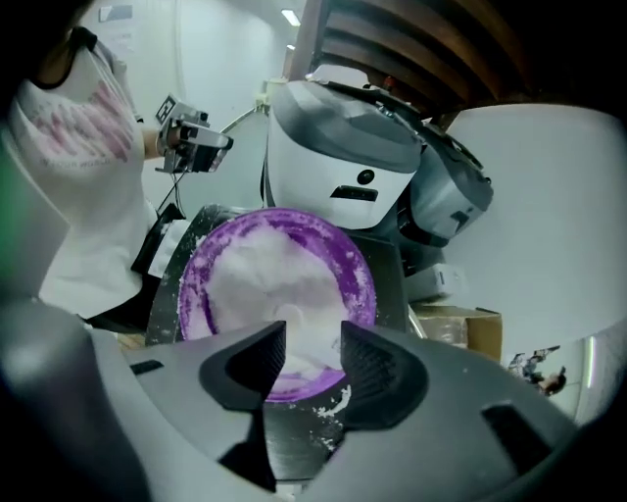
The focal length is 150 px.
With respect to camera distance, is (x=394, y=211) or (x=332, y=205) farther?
(x=394, y=211)

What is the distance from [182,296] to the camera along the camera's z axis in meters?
0.091

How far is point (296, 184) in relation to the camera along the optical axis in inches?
16.09

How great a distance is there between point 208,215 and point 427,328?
2.504 ft

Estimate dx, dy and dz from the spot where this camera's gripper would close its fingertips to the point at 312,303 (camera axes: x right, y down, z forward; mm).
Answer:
(6, 15, 68)

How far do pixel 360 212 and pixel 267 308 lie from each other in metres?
0.460

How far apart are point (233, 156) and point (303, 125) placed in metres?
1.817

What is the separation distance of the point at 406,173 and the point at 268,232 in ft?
1.502

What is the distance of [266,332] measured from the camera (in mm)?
84

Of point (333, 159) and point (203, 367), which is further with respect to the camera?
point (333, 159)

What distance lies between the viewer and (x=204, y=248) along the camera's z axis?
0.112 meters

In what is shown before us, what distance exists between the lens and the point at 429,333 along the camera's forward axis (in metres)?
0.420

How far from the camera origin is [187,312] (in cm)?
9.1

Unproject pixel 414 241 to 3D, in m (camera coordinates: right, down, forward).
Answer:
(0.631, -0.042, 0.805)

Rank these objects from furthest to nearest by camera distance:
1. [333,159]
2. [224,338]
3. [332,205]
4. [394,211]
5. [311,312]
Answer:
[394,211] → [332,205] → [333,159] → [311,312] → [224,338]

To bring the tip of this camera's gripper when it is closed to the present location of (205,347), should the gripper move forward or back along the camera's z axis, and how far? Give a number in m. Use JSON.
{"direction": "back", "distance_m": 0.053}

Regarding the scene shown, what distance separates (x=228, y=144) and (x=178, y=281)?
0.875 feet

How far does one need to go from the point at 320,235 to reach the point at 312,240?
0.059 ft

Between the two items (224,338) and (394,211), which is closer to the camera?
(224,338)

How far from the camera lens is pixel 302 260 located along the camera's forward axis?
19.3cm

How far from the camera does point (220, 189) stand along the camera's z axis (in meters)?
1.305

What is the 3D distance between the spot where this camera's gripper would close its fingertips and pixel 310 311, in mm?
68

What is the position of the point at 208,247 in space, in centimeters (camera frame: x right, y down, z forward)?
(-9.4, -0.1, 11.6)

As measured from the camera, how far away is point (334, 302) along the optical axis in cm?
17.5

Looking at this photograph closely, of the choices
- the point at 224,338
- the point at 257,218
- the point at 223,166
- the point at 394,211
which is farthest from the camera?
the point at 223,166

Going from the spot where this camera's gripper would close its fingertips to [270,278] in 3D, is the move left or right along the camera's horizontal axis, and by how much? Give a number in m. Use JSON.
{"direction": "left", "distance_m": 0.043}

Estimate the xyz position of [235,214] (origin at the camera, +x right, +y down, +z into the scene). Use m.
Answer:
(-0.178, -0.079, 0.312)
